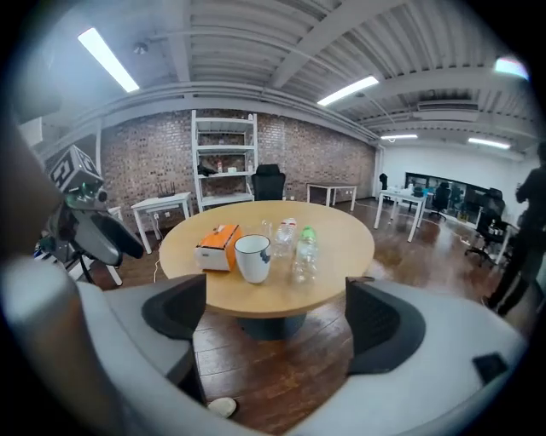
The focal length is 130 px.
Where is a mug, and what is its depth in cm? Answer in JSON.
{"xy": [253, 257], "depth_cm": 23.9}
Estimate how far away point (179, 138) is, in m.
1.887
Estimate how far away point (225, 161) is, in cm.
237.6
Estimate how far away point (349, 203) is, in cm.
398.6
